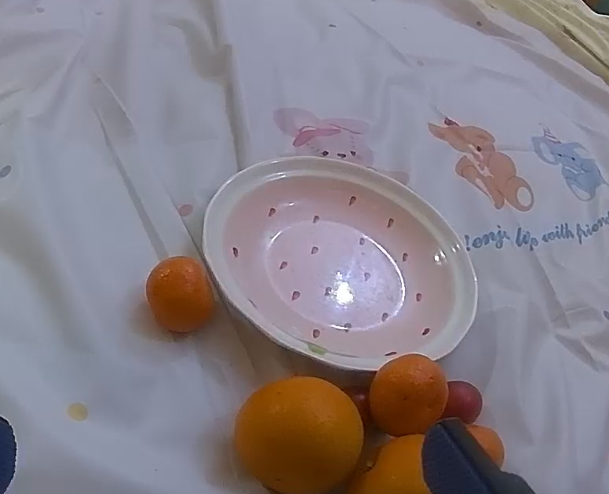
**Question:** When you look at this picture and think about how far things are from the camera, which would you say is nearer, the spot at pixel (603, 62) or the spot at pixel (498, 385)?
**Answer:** The spot at pixel (498, 385).

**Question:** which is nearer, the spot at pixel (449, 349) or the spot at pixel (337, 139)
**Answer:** The spot at pixel (449, 349).

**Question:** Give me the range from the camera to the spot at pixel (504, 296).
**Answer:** Approx. 14.1 inches.

